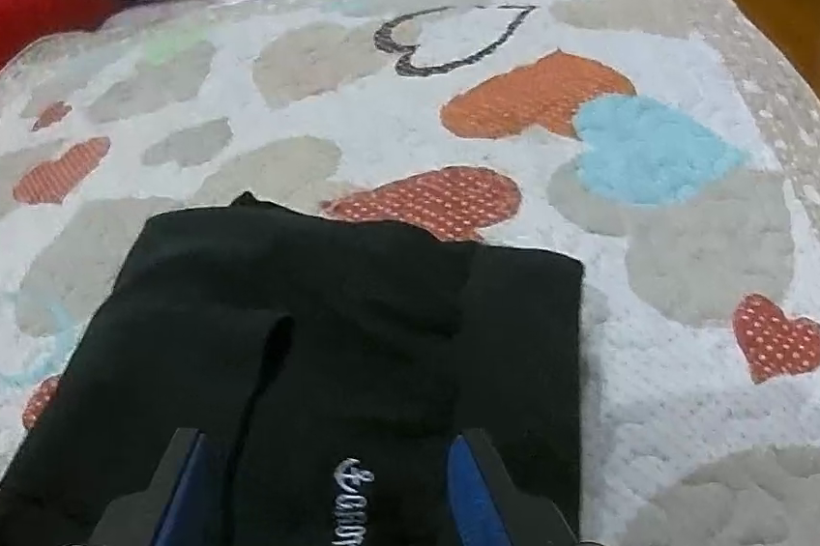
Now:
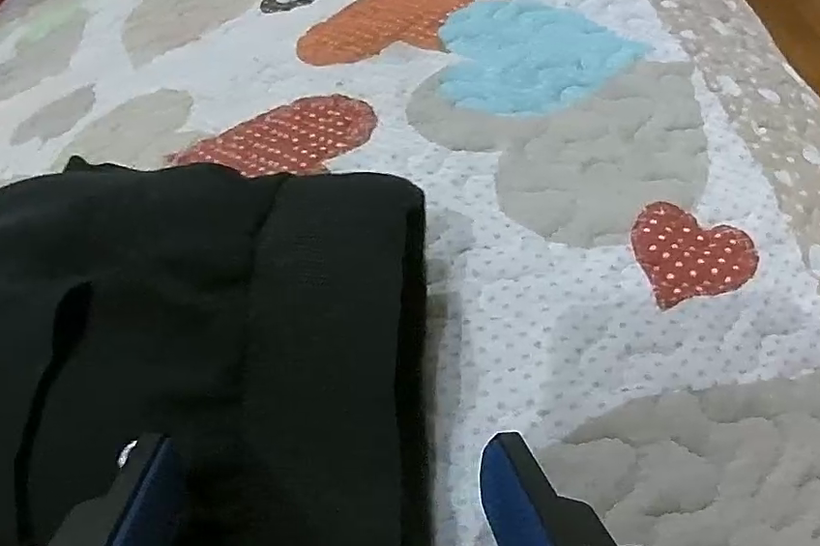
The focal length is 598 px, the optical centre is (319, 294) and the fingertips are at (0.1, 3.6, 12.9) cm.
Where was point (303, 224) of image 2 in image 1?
[496, 288]
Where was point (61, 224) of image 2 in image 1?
[250, 259]
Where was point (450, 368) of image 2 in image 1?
[592, 418]
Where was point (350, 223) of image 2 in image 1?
[535, 292]
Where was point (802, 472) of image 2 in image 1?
out of view
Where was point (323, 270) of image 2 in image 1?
[518, 329]
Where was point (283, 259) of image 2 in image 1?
[481, 316]
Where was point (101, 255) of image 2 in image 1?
[298, 292]
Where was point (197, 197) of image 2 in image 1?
[402, 253]
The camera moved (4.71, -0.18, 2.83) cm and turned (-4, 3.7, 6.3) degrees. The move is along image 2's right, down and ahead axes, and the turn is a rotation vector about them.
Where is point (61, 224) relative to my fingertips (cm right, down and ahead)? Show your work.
Match in image 1: (250, 259)
Lens distortion: too large to triangulate
Estimated depth ≈ 18.1 cm
Right of the camera ≈ -8.4 cm
Down from the camera ≈ -2.3 cm
Offset = (right, down, depth) - fingertips = (-8.4, -2.3, 18.1) - (0.1, 3.6, 12.9) = (-8.5, -5.9, 5.2) cm
Is that point where the fingertips would close? no
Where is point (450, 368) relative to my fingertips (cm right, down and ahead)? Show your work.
Match in image 1: (592, 418)
Lens distortion: too large to triangulate
Estimated depth ≈ 16.6 cm
Right of the camera = (x - centre x) × depth / focal length = (450 - 319) × 16.6 / 598 = 3.6 cm
Down from the camera = (y - centre y) × depth / focal length = (368 - 294) × 16.6 / 598 = 2.1 cm
Offset = (right, down, depth) - fingertips = (3.6, 2.1, 16.6) - (0.1, 3.6, 12.9) = (3.5, -1.5, 3.7) cm
Is that point where the fingertips would close? no
